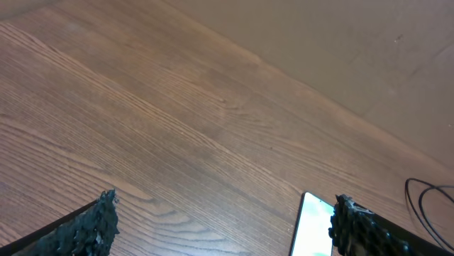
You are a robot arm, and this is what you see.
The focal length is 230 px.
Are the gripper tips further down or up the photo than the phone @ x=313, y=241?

Up

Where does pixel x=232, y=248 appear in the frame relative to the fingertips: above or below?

Below

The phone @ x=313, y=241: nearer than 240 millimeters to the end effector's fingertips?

No

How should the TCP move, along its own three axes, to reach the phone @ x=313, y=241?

157 millimeters to the right; 297 millimeters down; 215 millimeters forward

